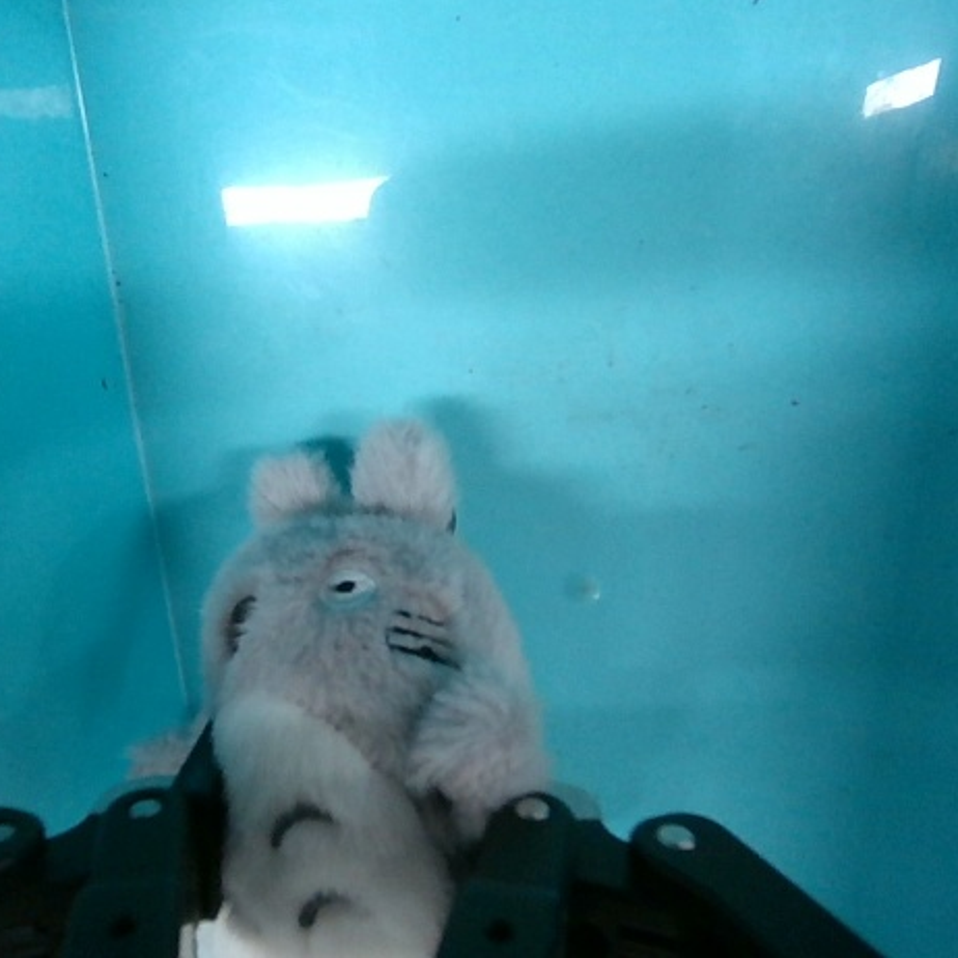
Is the light blue container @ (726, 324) less than 9.5 centimetres away from the gripper tips or not? (yes/no)
Answer: No.
Is the grey plush animal less than 3 centimetres away from the gripper tips or not? (yes/no)
Answer: No.
